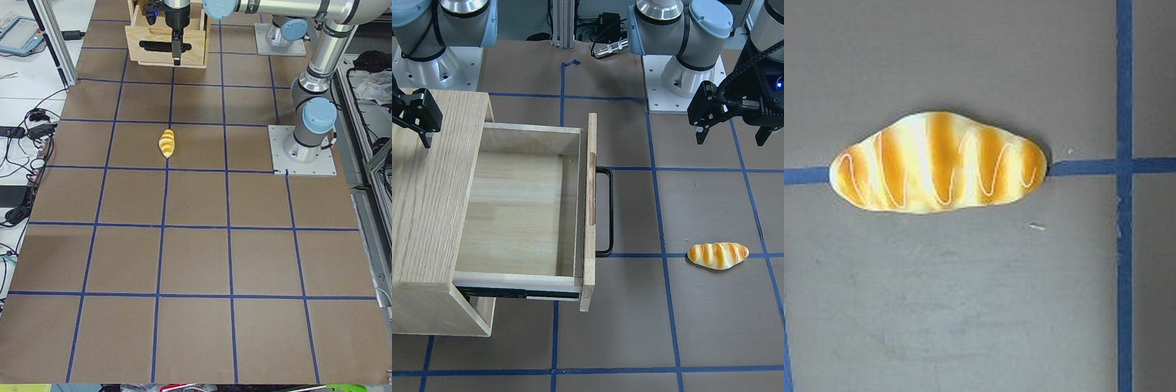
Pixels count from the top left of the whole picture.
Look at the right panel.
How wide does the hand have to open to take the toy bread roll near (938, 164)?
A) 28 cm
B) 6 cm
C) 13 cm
B)
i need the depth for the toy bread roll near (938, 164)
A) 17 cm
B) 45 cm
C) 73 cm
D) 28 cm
B)
